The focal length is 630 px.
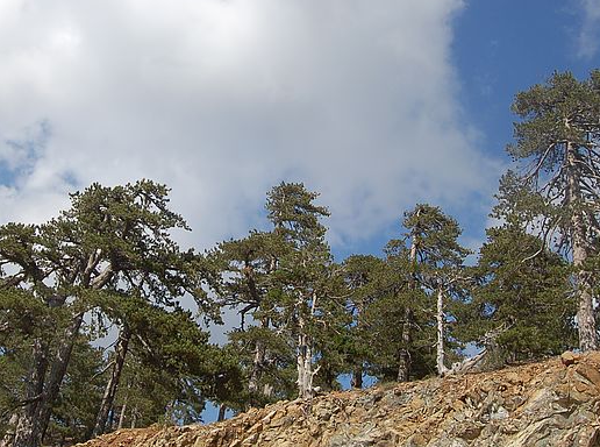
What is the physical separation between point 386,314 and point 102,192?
14533mm

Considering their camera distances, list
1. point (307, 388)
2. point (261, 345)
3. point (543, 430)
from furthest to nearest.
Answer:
point (261, 345) → point (307, 388) → point (543, 430)

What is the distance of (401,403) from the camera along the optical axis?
19646 millimetres

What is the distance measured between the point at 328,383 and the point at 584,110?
61.2 feet

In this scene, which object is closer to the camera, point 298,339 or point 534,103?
point 298,339

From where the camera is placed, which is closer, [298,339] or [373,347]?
[298,339]

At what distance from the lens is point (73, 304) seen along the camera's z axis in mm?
22930

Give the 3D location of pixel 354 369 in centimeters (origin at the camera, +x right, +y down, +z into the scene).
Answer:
(255, 706, 3202)

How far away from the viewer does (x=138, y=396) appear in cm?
3568

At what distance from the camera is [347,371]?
3090 centimetres

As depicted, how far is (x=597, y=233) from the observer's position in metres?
30.2

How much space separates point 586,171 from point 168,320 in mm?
21669

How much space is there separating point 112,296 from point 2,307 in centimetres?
403

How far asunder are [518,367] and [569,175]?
15.0 meters

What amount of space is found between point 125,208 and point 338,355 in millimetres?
11047

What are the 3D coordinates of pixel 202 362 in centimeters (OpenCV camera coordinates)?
(-358, 503, 2337)

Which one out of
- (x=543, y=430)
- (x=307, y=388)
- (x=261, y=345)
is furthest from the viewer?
(x=261, y=345)

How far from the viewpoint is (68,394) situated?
34775 millimetres

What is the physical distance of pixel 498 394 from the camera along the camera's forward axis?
18.3 metres

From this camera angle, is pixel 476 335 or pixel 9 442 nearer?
pixel 476 335

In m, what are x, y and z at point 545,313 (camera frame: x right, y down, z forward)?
(9.97, 3.61, 27.27)

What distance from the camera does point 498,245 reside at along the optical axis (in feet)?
94.3

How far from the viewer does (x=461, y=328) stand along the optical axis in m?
27.2
